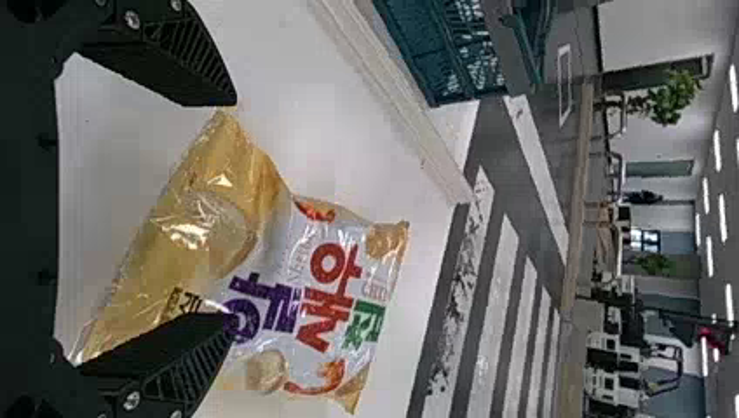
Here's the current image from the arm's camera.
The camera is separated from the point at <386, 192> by 0.49 m.
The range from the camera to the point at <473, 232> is 2.76 m.
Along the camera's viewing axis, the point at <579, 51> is 7.02 m out.
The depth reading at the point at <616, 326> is 7.56 m.
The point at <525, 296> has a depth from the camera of 3.98 m.
